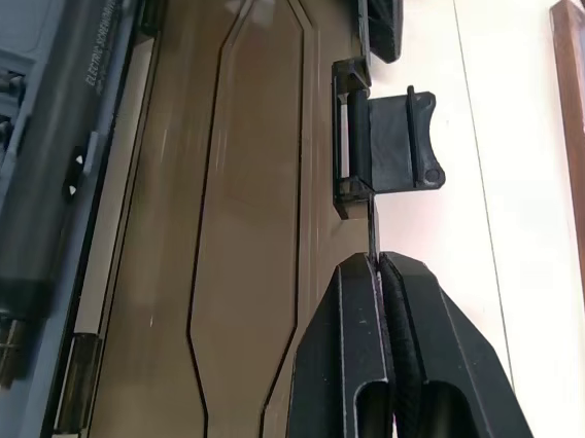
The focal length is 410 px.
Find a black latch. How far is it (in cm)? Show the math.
Location: (391, 157)
Edge pixels: (334, 138), (428, 135)
Size in pixels = √((428 - 334)² + (138 - 135)²) = 94 px
Real size ≈ 2.9 cm
Depth = focal length · real size / size in pixels = 410 · 2.9 / 94 = 12.6 cm
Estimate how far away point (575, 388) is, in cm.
26.6
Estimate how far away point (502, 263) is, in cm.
25.7
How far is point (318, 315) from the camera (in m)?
0.072
